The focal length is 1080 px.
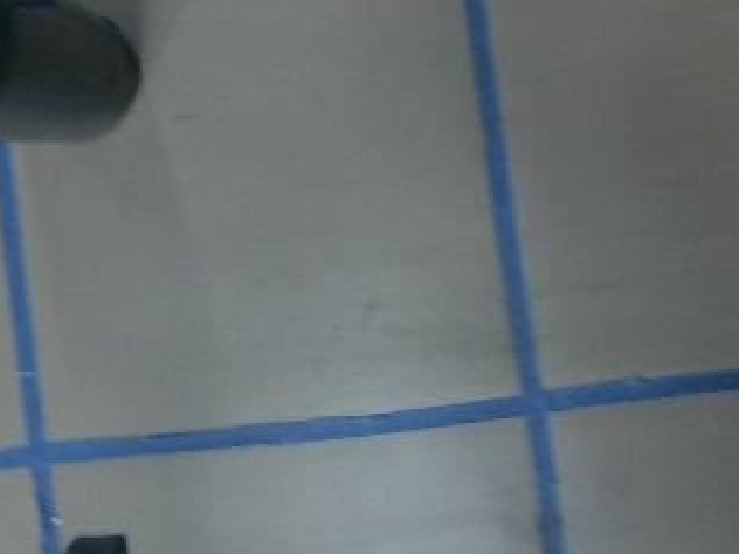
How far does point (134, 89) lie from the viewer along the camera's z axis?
514mm

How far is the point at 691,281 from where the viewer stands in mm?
497

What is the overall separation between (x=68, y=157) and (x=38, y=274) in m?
0.059

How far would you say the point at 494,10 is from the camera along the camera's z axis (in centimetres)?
49.5

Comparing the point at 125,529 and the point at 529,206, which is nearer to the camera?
the point at 529,206

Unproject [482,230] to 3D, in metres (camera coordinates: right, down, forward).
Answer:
(0.053, -0.022, 0.505)

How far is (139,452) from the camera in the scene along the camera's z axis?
53.2 centimetres

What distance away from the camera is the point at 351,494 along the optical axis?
52.3 cm

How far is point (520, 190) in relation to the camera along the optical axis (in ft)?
1.646

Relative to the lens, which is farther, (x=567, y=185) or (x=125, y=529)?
(x=125, y=529)

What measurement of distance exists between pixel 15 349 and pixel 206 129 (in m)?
0.144

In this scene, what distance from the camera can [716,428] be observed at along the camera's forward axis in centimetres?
50.1

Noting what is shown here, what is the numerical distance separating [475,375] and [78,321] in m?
0.194

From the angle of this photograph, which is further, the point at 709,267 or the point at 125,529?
the point at 125,529

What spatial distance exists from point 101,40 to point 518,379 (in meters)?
0.243

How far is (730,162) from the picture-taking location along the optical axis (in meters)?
0.490

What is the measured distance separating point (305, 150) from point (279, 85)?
1.33 inches

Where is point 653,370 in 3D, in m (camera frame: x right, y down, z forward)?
(0.130, 0.042, 0.502)

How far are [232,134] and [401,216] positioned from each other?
90 millimetres

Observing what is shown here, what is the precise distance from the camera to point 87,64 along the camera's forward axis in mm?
446

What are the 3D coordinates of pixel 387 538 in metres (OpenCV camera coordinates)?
(0.008, 0.122, 0.523)
